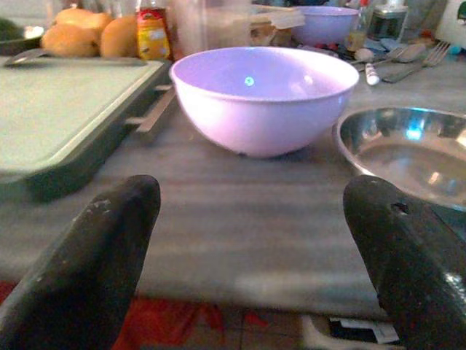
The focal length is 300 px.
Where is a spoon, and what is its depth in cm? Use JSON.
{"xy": [28, 55], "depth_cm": 37.7}
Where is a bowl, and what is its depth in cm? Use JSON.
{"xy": [259, 101], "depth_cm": 16.7}
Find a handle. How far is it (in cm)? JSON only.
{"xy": [392, 78], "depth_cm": 40.5}
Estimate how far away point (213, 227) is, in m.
0.175
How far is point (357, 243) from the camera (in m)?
0.089
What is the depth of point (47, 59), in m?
0.367
